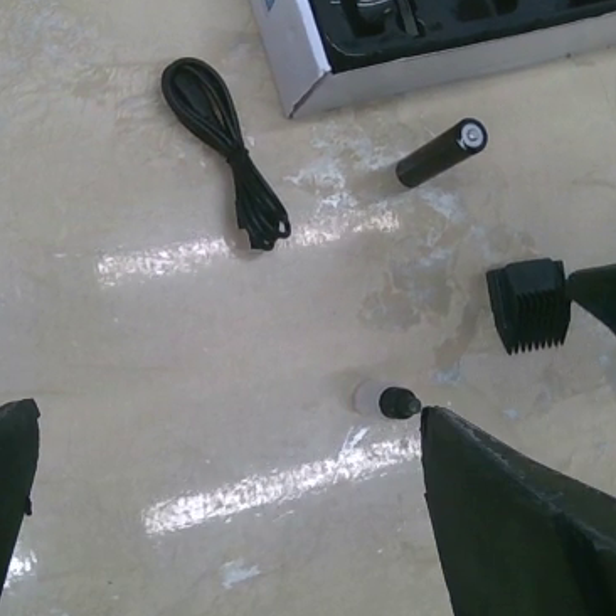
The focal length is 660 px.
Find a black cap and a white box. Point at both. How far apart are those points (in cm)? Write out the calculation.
Black cap: at (399, 404), depth ≈ 32.9 cm
White box: at (310, 90), depth ≈ 32.9 cm
Offset across the image ≈ 16.4 cm
Depth offset = 32.9 − 32.9 = 0.0 cm
Distance = √(offset across the image² + depth offset²) = √(16.4² + 0.0²) = 16.4 cm
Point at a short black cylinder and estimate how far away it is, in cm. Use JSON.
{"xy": [463, 140], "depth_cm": 32.1}
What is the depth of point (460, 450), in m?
0.119
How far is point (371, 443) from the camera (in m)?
0.367
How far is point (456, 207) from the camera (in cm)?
39.2
